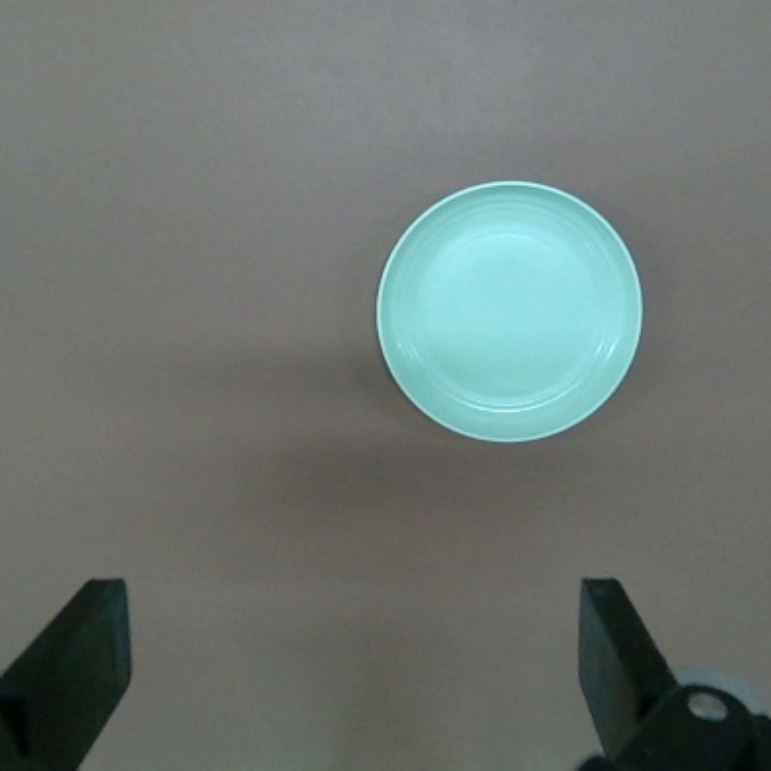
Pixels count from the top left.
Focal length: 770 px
hand-cam up/down offset from the gripper's centerline to the green plate seen at (509, 302) (inches; count up as positive): 1
the green plate seen at (509, 302) depth along approach from the gripper tips (inches): 17
the green plate seen at (509, 302) left/right from fingers (inches; count right as positive): 4
